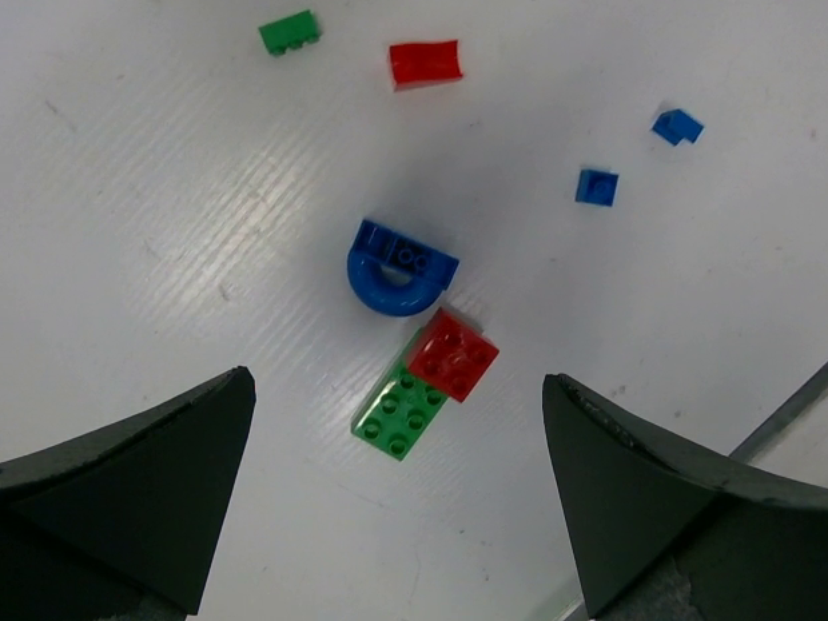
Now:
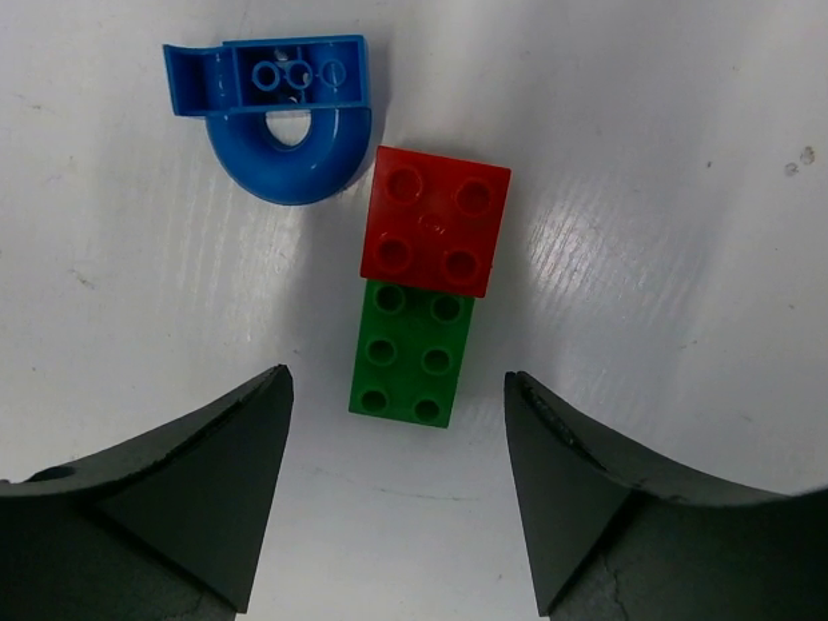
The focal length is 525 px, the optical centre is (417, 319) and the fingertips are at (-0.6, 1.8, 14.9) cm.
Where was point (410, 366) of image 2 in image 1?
[400, 420]
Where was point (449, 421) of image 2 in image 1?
[404, 458]
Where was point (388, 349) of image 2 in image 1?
[393, 407]
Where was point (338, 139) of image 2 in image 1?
[421, 297]
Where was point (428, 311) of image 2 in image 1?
[423, 396]
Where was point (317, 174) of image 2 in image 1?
[403, 306]
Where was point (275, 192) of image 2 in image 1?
[374, 303]
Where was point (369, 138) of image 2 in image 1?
[433, 302]
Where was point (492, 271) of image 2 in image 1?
[470, 393]
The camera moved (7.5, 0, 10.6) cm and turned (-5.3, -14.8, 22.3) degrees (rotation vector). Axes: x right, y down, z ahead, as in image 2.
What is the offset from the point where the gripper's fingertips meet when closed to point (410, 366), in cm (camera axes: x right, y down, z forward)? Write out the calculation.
Same point in image 1: (400, 420)
Lens distortion: small
Without the rotation = (400, 420) rotated by (5.3, 14.8, -22.3) degrees = (565, 346)
Shift in x = 565 - 410 = 155 px
Pixels from centre = 565 - 417 = 148 px
Depth = (focal length * move right - pixels from centre * move ahead) / shift = (525 * 7.5 - 148 * 10.6) / 155 = (3937.5 - 1568.8) / 155 = 2368.7 / 155 = 15.3 cm
Right of the camera = (x - centre x) * depth / focal length = (410 - 417) * 15.3 / 525 = -0.2 cm
Down from the camera = (y - centre y) * depth / focal length = (366 - 319) * 15.3 / 525 = 1.4 cm
From the fingertips = (right, down, depth) - fingertips = (-0.2, 1.4, 15.3) - (-0.6, 1.8, 14.9) = (0.4, -0.4, 0.4) cm
Between the fingers? maybe
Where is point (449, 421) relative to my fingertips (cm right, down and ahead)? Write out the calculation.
Same point in image 1: (404, 458)
Lens distortion: small
Without the rotation = (404, 458) rotated by (5.3, 14.8, -22.3) degrees = (584, 380)
Shift in x = 584 - 449 = 135 px
Pixels from centre = 584 - 417 = 167 px
Depth = (focal length * move right - pixels from centre * move ahead) / shift = (525 * 7.5 - 167 * 10.6) / 135 = (3937.5 - 1770.2) / 135 = 2167.3 / 135 = 16.1 cm
Right of the camera = (x - centre x) * depth / focal length = (449 - 417) * 16.1 / 525 = 1.0 cm
Down from the camera = (y - centre y) * depth / focal length = (421 - 319) * 16.1 / 525 = 3.1 cm
From the fingertips = (right, down, depth) - fingertips = (1.0, 3.1, 16.1) - (-0.6, 1.8, 14.9) = (1.6, 1.3, 1.2) cm
Between the fingers? maybe
